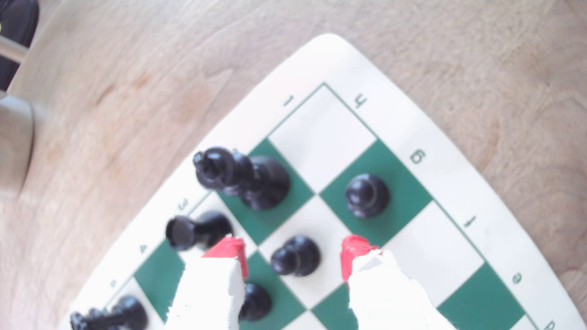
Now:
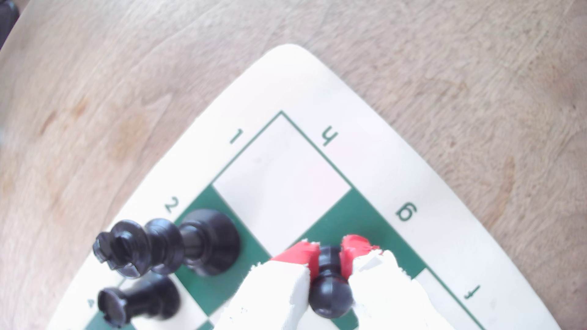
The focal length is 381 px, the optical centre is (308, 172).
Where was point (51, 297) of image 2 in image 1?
[97, 250]
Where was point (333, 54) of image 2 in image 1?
[363, 42]
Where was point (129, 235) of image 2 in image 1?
[219, 156]
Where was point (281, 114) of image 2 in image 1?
[323, 84]
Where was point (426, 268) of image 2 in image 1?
[432, 200]
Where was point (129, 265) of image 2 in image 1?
[217, 178]
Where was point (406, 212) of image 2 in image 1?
[417, 156]
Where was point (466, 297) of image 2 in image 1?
[465, 225]
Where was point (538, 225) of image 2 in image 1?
[520, 173]
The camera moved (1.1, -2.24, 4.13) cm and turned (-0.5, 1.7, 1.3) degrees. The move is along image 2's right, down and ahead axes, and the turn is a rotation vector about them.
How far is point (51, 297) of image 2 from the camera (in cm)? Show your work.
Match in image 1: (97, 250)
Lens distortion: too large to triangulate
Estimated depth ≈ 15.6 cm
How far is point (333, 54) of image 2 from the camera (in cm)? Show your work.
Match in image 1: (363, 42)
Lens distortion: too large to triangulate
Estimated depth ≈ 13.5 cm
